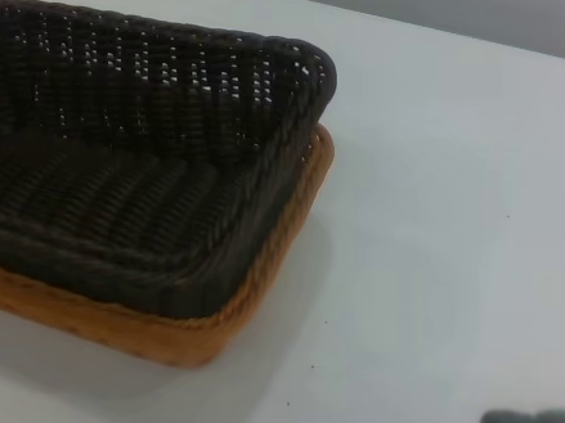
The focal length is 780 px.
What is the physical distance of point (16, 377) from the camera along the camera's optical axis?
0.449 m

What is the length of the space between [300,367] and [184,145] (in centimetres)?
18.3

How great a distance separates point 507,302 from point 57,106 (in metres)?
0.337

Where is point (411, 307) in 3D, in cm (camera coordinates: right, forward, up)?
(8.1, 49.7, -6.1)

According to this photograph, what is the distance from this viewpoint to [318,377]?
45.8 centimetres

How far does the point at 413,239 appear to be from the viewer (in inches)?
21.10

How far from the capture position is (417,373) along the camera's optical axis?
18.31 inches

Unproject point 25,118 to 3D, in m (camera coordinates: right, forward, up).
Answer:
(-0.191, 0.576, 0.069)

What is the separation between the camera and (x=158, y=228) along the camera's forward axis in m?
0.517

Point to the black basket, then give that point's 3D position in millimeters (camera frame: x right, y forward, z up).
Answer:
(64,185), at (-152, 540, 18)

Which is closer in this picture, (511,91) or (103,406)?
(103,406)

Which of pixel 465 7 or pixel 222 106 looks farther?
pixel 465 7

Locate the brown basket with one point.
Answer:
(77, 307)

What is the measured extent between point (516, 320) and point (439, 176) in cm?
12.8

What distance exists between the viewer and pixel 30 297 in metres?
0.412

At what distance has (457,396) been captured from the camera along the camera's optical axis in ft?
1.499

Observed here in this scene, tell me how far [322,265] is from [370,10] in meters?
0.360

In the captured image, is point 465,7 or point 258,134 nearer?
point 258,134

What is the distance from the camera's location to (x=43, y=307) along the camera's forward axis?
41.3cm
